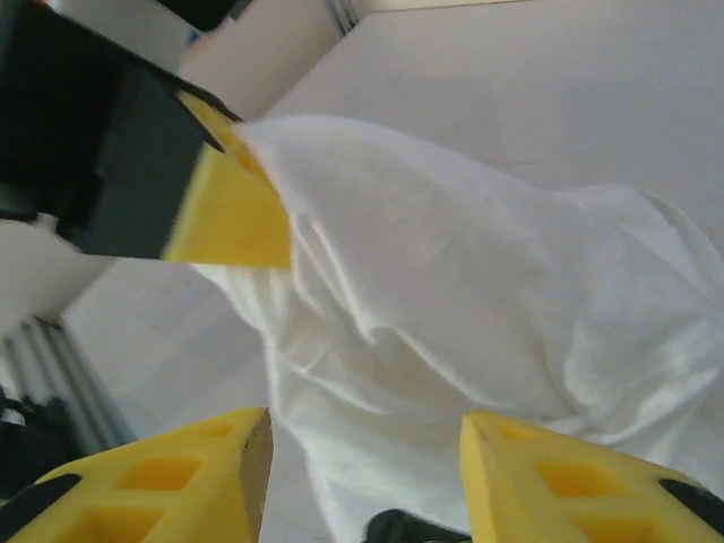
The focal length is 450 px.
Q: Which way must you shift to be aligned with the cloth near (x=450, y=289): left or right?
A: right
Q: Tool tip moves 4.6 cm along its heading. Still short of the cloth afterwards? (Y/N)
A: Y
